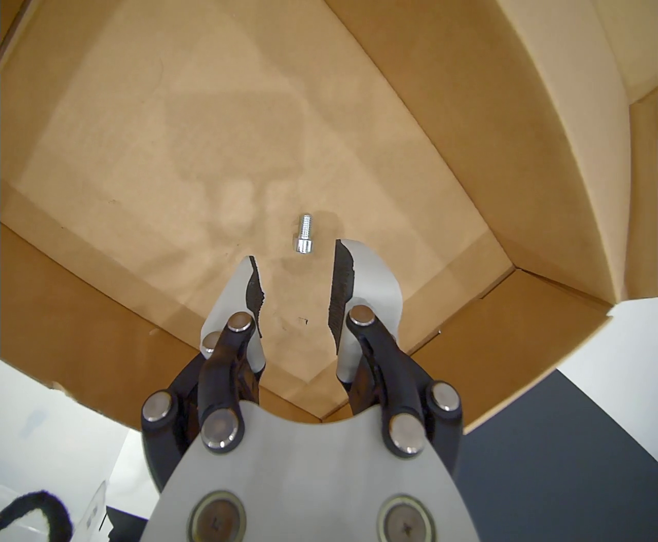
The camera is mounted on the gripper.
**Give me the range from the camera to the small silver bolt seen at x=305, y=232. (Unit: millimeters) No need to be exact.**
145

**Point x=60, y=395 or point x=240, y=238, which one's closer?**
point x=240, y=238

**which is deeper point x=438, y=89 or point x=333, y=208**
point x=333, y=208

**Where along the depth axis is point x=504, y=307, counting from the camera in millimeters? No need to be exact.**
163

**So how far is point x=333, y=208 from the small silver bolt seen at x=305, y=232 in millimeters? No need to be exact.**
23

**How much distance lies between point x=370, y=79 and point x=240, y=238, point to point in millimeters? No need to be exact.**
112

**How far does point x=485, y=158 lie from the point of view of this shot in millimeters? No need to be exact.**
115

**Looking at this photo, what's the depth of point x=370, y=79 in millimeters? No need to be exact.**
123

